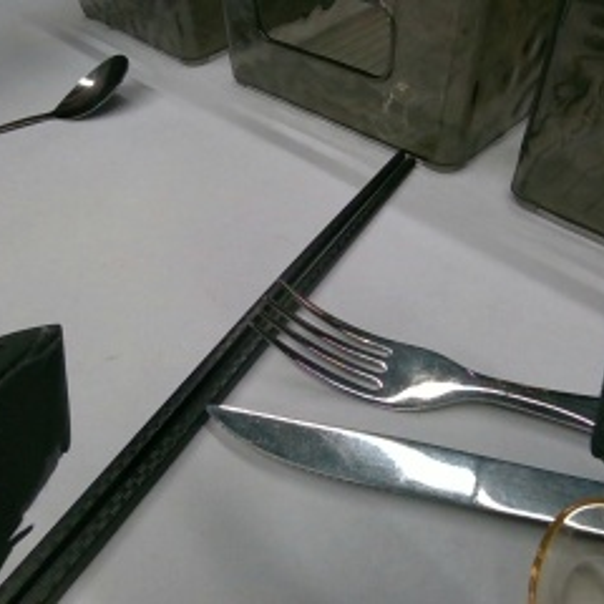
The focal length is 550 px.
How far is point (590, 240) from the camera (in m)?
0.20
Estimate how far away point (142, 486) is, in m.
0.15
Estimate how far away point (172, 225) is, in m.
0.23
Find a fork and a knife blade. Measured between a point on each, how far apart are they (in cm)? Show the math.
Fork: at (376, 368), depth ≈ 16.8 cm
Knife blade: at (383, 461), depth ≈ 14.6 cm
Gap in the image plane ≈ 2.2 cm
Depth gap = 16.8 - 14.6 = 2.2 cm
Straight-line distance = √(gap in the image plane² + depth gap²) = √(2.2² + 2.2²) = 3.1 cm
